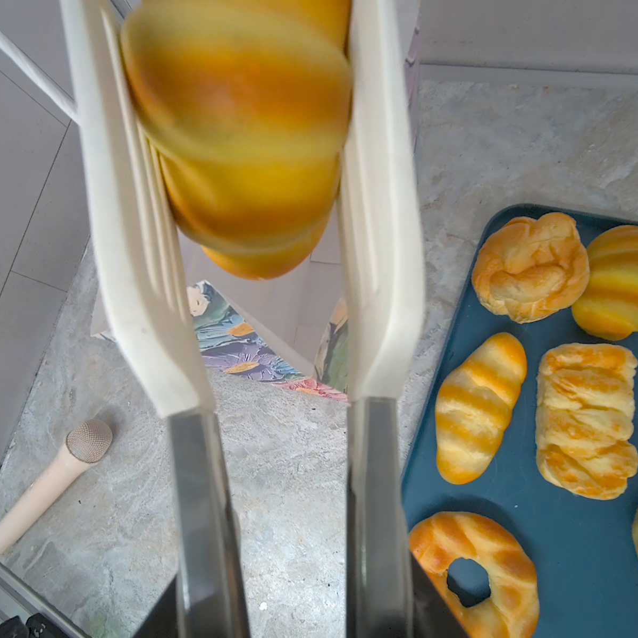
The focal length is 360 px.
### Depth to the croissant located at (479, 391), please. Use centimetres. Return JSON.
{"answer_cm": 30.5}

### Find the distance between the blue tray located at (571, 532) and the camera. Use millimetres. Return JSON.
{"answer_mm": 300}

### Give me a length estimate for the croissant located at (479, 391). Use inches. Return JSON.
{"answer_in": 5.1}

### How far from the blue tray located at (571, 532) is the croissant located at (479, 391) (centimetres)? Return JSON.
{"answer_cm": 13.4}

